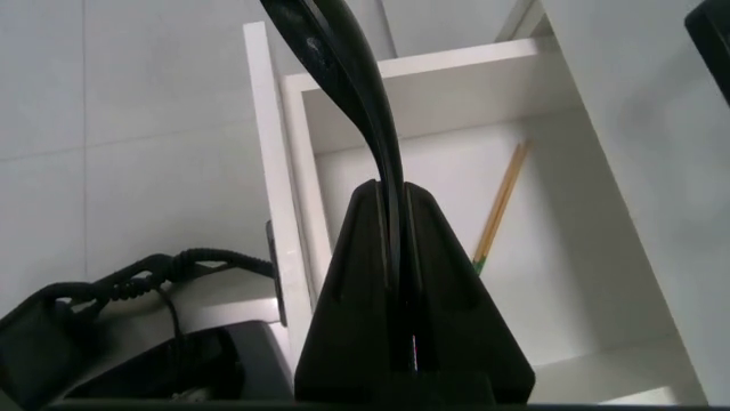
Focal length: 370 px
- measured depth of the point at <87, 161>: 88.9cm
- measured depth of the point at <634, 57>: 23.7cm
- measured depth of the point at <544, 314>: 41.3cm
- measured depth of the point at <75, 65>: 95.2cm
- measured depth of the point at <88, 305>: 53.8cm
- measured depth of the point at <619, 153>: 26.2cm
